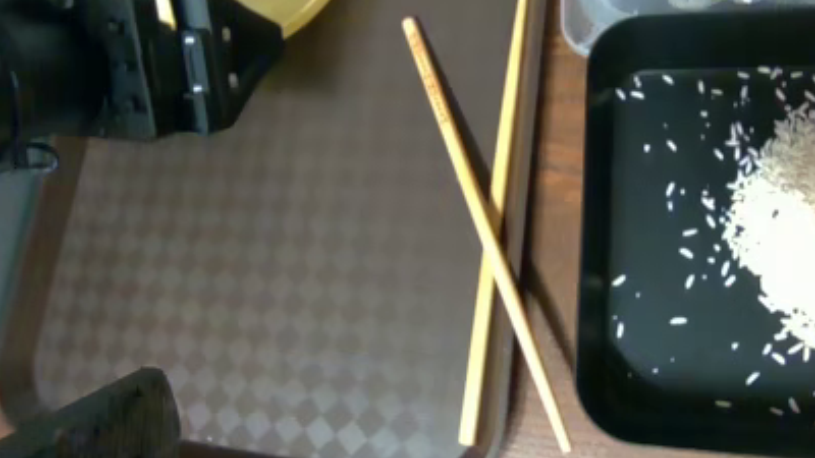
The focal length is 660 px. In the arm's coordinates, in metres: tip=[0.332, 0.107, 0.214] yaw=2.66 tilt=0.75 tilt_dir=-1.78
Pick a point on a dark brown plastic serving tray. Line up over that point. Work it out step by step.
Dark brown plastic serving tray: pixel (669, 395)
Spot straight below the gripper: (614, 403)
Error right in the picture ≈ 0.024 m
Error up in the picture ≈ 0.004 m
Picture right, in the arm's axes = (cos(yaw), sin(yaw)) = (cos(2.66), sin(2.66)) = (-0.886, 0.463)
Picture up, in the arm's axes = (-sin(yaw), cos(yaw)) = (-0.463, -0.886)
Move = error right × picture right + error up × picture up = 0.024 × (-0.886, 0.463) + 0.004 × (-0.463, -0.886) = (-0.023, 0.008) m
Target = tip + move = (0.332, 0.107) + (-0.023, 0.008) = (0.309, 0.115) m
Length of the move = √((-0.023)² + 0.008²) = 0.024 m
Lined up to begin with (within 0.02 m)? 0.024 ≥ 0.02, so no
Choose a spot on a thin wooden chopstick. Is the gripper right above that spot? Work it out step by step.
Thin wooden chopstick: pixel (479, 206)
Spot straight below the gripper: (614, 403)
Error right in the picture ≈ -0.061 m
Error up in the picture ≈ 0.093 m
Picture right, in the arm's axes = (cos(yaw), sin(yaw)) = (cos(2.66), sin(2.66)) = (-0.886, 0.463)
Picture up, in the arm's axes = (-sin(yaw), cos(yaw)) = (-0.463, -0.886)
Move = error right × picture right + error up × picture up = -0.061 × (-0.886, 0.463) + 0.093 × (-0.463, -0.886) = (0.011, -0.111) m
Target = tip + move = (0.332, 0.107) + (0.011, -0.111) = (0.343, -0.004) m
Length of the move = √(0.011² + (-0.111)²) = 0.112 m
Lined up (within 0.02 m)? 0.112 ≥ 0.02, so no
